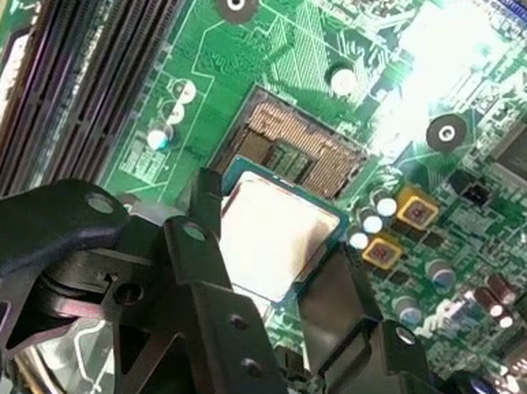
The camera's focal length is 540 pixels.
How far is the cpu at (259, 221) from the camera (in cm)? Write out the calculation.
True size ≈ 3.6 cm
Opposite edges: (222, 186), (310, 270)
Size in the image = sqrt((310 - 222)^2 + (270 - 186)^2) = 122 px
Distance from the camera = focal length * true size / size in the image = 540 * 3.6 / 122 = 15.9 cm
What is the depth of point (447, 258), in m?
0.192
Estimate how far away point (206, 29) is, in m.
0.153
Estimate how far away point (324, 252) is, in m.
0.154
